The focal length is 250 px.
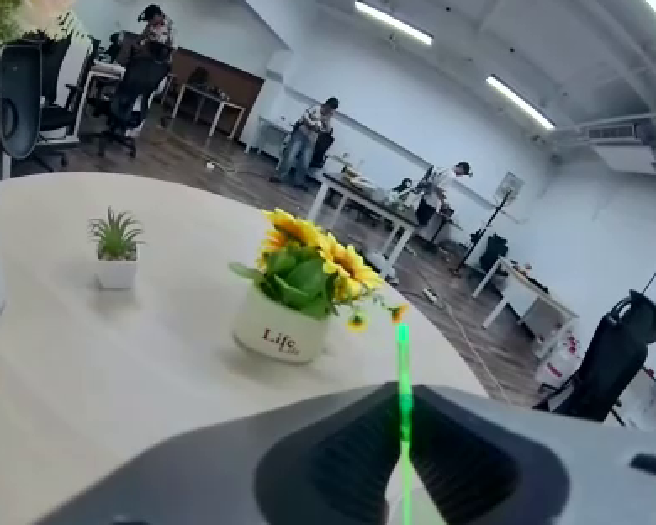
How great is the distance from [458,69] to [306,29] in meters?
2.860

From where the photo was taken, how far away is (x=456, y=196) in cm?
409.9

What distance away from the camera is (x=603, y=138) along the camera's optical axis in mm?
1716

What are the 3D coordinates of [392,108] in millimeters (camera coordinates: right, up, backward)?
(1008, 2737, -3950)

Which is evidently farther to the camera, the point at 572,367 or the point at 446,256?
the point at 446,256

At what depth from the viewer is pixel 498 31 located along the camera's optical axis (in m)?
2.017

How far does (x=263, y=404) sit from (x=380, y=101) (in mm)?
4840

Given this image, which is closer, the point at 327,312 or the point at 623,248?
the point at 327,312

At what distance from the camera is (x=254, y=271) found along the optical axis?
313 mm

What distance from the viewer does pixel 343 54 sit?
3.827 metres

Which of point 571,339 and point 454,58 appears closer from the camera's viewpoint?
point 571,339

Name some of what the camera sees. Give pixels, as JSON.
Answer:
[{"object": "stick", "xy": [402, 359]}]

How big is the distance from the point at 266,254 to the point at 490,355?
2.377 metres

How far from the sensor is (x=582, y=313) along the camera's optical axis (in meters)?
1.973

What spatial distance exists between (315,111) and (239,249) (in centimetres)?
376.2

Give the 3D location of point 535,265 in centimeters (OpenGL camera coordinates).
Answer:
(328.9, -5.8, -315.8)

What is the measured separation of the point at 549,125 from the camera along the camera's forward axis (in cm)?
231.5

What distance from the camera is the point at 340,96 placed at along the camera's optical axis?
13.464ft
